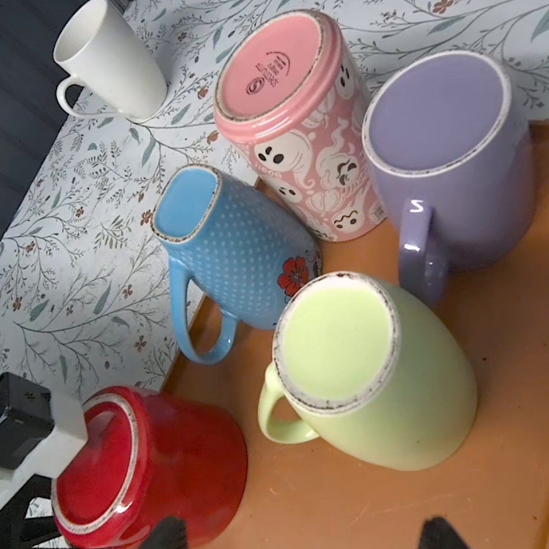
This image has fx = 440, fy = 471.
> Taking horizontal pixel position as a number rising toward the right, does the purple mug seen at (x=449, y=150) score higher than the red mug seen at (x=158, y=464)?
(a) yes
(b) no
a
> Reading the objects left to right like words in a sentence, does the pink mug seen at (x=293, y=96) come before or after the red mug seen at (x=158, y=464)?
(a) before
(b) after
b
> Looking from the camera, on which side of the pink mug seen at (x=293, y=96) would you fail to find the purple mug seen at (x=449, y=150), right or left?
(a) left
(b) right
a
